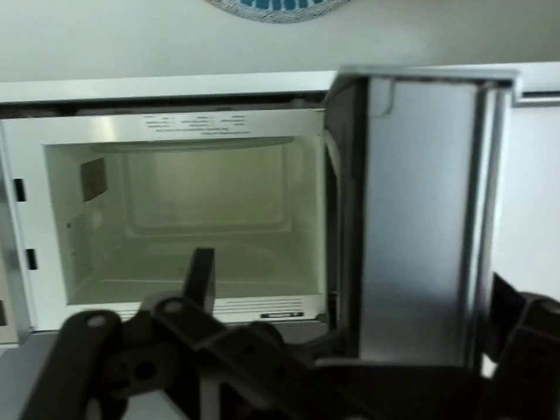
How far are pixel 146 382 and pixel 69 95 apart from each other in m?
0.38

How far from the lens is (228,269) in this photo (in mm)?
617

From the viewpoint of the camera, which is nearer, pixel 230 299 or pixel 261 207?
pixel 230 299

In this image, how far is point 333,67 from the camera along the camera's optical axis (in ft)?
2.67

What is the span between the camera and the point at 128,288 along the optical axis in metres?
0.56

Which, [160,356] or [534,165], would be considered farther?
[534,165]

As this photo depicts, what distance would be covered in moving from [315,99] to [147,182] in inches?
14.97

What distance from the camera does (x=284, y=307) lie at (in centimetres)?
53.8

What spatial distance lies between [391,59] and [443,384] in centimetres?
81.8

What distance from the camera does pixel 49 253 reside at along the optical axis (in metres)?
0.49

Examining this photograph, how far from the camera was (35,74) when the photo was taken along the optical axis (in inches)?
29.03

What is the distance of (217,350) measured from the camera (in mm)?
89

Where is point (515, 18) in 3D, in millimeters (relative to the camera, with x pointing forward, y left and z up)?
(840, -439, 358)

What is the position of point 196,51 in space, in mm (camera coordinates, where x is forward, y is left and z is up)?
(771, 153, 289)

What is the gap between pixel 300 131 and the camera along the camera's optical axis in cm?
47.4

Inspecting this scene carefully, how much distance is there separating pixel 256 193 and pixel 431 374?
2.217ft
